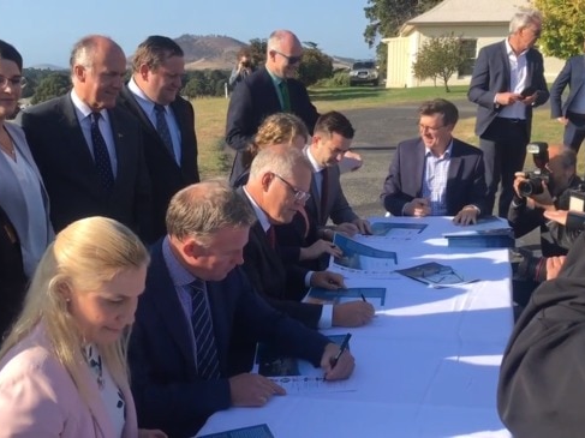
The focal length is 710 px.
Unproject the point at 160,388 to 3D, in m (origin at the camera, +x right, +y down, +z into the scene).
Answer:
(-0.38, 0.49, 2.05)

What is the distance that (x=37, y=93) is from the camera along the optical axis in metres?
13.5

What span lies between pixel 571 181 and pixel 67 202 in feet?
9.22

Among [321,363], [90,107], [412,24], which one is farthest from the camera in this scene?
[412,24]

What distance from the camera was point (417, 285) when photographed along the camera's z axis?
3.05 m

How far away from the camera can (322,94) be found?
3237cm

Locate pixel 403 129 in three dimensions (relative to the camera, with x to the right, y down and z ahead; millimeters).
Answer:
(2594, -2114, 16569)

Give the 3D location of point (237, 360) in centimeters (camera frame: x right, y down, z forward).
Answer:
(-20, 51, 252)

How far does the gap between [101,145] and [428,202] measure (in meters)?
2.14

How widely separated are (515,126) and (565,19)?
20721 mm

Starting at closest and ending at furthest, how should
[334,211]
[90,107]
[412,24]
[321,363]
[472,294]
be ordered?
[321,363], [472,294], [90,107], [334,211], [412,24]

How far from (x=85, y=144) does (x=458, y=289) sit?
1850 mm

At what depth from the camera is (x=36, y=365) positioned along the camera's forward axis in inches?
61.6

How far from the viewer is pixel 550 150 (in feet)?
14.0

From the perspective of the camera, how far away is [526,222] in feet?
14.3

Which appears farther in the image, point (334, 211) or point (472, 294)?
point (334, 211)

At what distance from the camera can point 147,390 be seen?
2.05 m

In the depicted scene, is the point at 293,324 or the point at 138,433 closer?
the point at 138,433

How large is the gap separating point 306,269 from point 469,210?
1313 mm

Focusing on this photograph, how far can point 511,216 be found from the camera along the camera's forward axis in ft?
14.4

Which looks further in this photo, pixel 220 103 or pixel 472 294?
pixel 220 103

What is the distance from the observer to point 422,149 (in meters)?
4.63

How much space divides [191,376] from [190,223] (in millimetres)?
474
